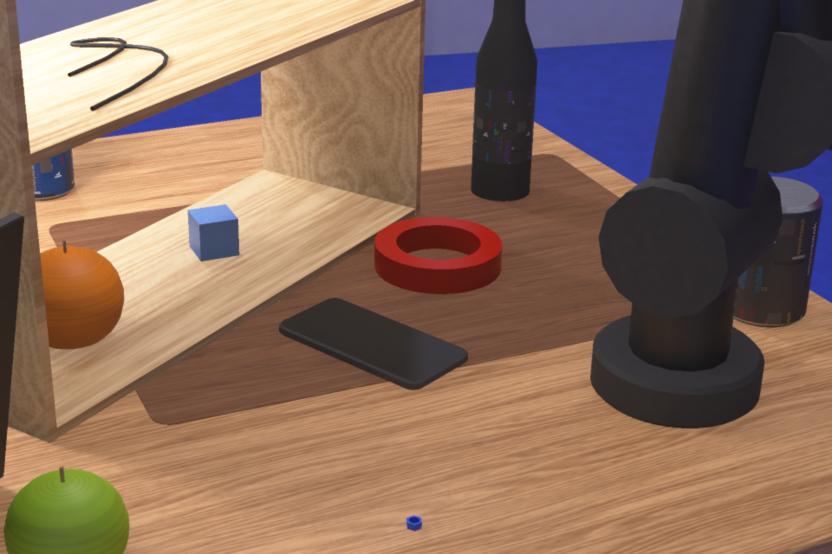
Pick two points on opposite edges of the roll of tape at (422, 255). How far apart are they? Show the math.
Physical size ≈ 11.1 cm
Endpoints: (374, 255), (501, 255)
Size in pixels = 501 - 374 = 127 px
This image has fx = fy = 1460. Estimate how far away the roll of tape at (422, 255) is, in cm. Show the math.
Distance = focal length * physical size / size in pixels = 1460 * 11.1 / 127 = 127.6 cm
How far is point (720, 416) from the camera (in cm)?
107.4
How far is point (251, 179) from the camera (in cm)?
147.8
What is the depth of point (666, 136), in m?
1.024
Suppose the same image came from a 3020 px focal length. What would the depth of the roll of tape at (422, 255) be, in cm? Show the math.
Distance = focal length * physical size / size in pixels = 3020 * 11.1 / 127 = 264.0 cm
